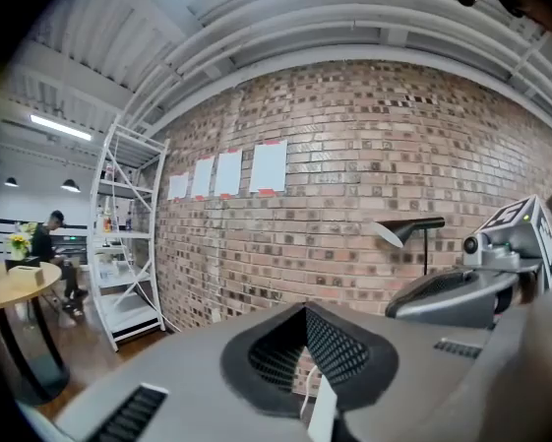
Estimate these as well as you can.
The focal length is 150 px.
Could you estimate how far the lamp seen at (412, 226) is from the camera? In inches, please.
16.1 in
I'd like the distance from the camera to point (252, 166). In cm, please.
86.2 cm
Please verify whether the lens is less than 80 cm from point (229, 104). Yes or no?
no
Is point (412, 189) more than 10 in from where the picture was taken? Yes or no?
yes
